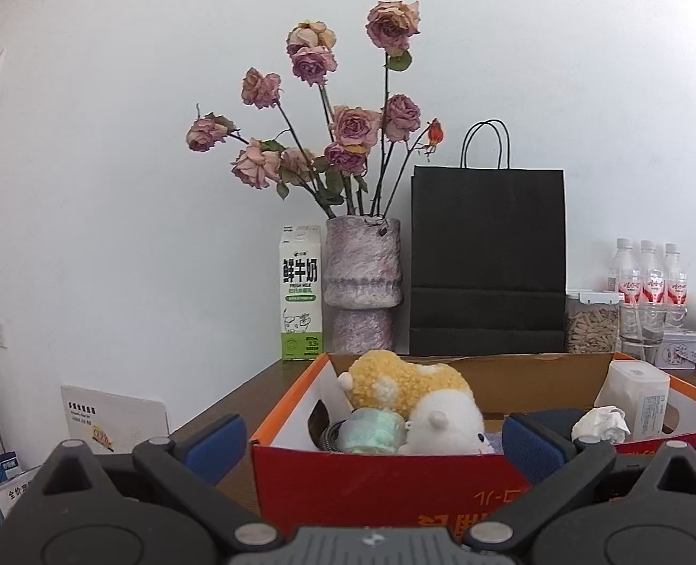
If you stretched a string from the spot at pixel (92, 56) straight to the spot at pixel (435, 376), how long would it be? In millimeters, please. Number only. 1271
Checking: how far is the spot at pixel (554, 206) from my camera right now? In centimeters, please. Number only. 56.5
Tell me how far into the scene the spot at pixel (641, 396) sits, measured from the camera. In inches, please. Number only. 9.1
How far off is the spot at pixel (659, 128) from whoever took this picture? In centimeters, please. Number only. 61.2
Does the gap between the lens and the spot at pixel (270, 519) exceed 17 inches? no
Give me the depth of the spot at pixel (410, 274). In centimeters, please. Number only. 68.8
